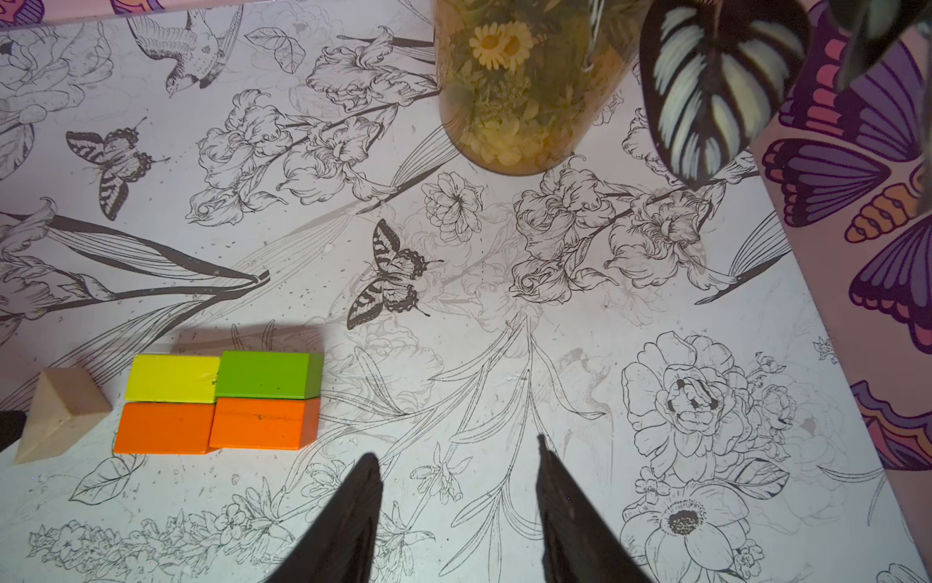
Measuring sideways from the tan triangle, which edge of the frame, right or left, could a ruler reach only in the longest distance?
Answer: right
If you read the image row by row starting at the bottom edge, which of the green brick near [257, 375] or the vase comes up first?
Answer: the green brick
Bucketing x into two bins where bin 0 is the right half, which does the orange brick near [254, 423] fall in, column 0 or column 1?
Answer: column 1
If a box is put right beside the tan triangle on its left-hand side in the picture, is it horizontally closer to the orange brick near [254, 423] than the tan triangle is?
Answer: no
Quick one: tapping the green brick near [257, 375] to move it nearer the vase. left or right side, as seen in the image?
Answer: left
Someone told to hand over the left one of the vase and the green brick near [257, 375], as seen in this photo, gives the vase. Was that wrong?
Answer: yes
